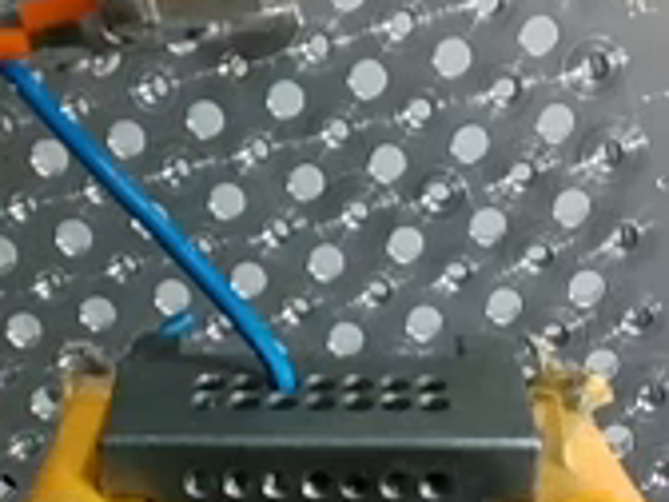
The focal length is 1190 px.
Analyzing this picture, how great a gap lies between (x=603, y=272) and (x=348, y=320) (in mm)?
63

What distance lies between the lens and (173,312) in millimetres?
301

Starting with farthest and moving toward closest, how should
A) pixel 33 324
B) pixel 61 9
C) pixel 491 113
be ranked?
pixel 33 324 > pixel 491 113 > pixel 61 9

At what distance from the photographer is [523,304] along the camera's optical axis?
0.961 ft

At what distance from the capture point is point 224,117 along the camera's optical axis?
11.41 inches

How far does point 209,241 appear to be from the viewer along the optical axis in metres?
0.296

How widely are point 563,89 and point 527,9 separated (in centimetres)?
2.0

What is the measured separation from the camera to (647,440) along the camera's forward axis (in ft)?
0.974

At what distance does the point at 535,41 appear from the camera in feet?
0.916

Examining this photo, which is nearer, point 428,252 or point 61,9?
point 61,9

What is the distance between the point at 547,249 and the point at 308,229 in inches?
2.29

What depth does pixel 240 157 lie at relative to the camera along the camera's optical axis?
0.956 ft

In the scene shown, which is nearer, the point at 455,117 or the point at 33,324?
the point at 455,117

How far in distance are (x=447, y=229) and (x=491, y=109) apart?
1.18 inches

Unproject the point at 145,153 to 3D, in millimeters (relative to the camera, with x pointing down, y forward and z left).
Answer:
(-24, 293, 46)

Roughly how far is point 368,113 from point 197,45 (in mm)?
44

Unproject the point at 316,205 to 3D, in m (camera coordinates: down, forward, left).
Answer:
(-0.011, 0.292, 0.004)

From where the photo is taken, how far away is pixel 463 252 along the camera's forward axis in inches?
11.47

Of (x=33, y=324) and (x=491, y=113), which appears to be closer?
(x=491, y=113)

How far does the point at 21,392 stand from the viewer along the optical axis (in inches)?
12.17

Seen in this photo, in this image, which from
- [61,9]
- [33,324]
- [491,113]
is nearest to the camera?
[61,9]

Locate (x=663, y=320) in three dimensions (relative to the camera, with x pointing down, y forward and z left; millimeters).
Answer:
(17, 290, -80)
